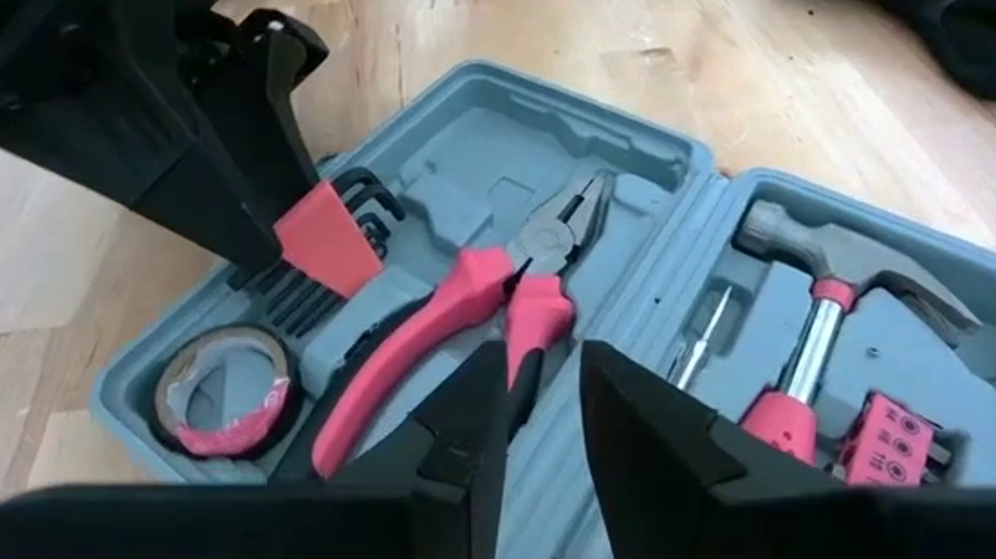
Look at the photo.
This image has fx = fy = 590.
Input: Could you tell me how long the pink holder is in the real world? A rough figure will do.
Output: 0.04m.
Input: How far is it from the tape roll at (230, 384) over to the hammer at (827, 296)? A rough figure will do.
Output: 0.19m.
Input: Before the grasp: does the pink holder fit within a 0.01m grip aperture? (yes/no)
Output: No.
